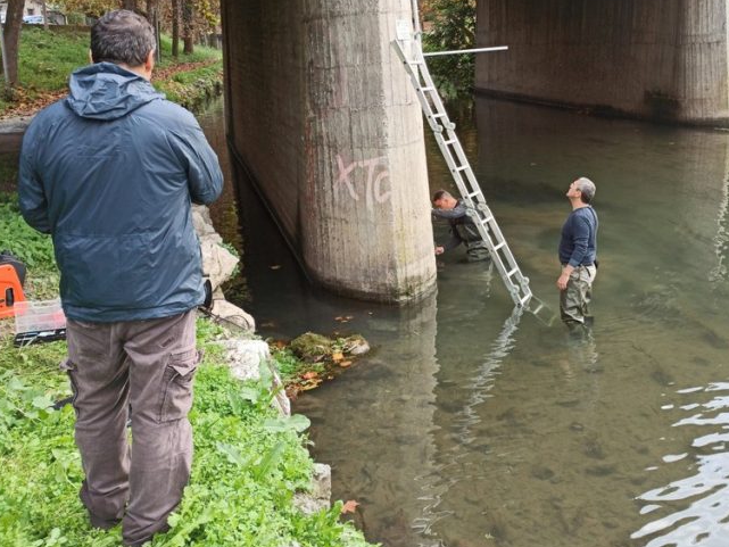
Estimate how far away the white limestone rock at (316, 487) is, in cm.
466.8
